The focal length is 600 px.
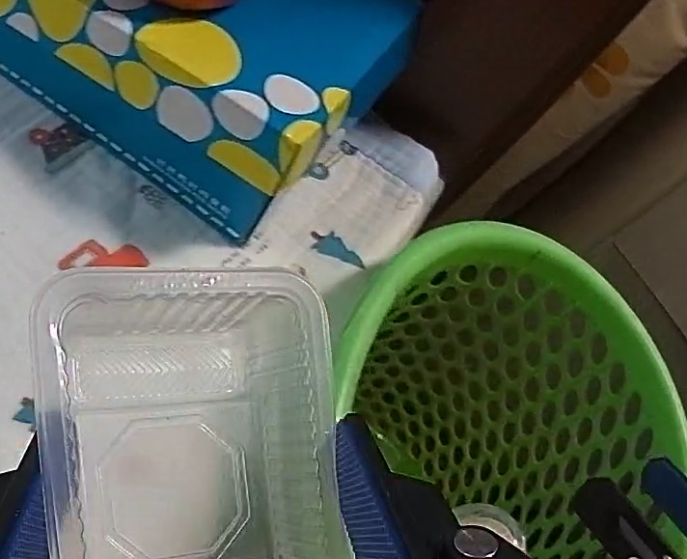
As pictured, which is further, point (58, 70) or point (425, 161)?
point (425, 161)

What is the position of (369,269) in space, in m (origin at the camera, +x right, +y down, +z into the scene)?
(0.013, -0.005, 0.307)

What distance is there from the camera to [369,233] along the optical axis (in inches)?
12.71

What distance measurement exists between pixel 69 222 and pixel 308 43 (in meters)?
0.137

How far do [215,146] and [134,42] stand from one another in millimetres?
54

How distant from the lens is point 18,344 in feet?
0.718

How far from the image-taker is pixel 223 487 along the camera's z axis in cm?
13.3

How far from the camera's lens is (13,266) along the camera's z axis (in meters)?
0.233

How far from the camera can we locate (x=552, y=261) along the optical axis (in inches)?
12.96

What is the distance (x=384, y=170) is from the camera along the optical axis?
353 mm

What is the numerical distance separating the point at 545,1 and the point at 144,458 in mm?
298

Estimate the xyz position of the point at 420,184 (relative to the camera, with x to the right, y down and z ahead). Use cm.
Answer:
(4.7, -5.6, 35.3)

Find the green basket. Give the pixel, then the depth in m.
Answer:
[626,348], 0.344 m

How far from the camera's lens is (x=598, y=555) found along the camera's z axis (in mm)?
336

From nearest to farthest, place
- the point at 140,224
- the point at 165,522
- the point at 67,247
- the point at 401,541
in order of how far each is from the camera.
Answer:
1. the point at 401,541
2. the point at 165,522
3. the point at 67,247
4. the point at 140,224

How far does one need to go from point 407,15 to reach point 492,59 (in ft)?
0.203

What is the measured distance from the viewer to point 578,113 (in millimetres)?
631

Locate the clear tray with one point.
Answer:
(192,483)

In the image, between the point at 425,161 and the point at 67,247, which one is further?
the point at 425,161
